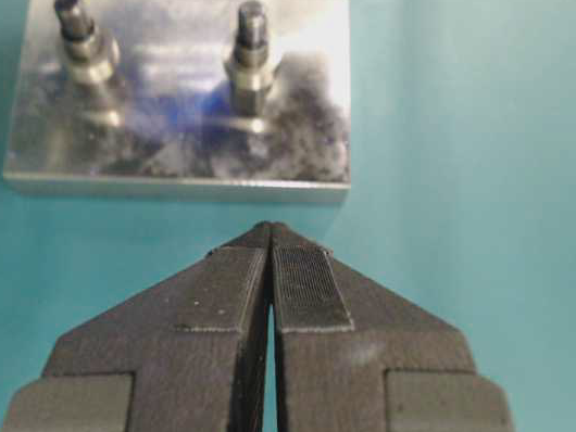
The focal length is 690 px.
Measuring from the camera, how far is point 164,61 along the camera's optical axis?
0.321m

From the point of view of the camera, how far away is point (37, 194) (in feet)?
1.040

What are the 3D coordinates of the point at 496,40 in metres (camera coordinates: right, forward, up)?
(0.108, 0.359, 0.091)

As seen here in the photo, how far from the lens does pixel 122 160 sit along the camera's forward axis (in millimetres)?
304

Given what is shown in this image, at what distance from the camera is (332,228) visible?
1.050ft

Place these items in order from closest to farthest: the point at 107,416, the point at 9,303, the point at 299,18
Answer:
the point at 107,416 → the point at 9,303 → the point at 299,18

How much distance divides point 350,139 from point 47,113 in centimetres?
14.1

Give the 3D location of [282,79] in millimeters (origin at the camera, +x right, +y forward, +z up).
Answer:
(-3, 322, 63)

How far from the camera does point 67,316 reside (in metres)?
0.300

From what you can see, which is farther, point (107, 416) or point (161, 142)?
point (161, 142)

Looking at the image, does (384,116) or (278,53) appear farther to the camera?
(384,116)

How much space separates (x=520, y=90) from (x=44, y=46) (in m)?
0.233

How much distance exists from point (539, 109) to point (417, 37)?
0.234 feet

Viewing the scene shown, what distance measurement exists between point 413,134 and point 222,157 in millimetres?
97

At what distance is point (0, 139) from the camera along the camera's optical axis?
32.6 cm

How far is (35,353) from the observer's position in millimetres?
294

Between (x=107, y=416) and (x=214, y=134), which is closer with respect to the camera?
(x=107, y=416)

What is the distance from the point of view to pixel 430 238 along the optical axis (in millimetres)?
321

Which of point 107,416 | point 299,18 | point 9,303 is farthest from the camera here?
point 299,18

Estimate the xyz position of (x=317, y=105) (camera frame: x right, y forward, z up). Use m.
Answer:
(0.014, 0.318, 0.051)

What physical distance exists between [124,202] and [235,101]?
69 mm

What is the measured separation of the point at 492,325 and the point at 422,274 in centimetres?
3.8

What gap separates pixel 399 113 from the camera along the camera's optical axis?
342mm
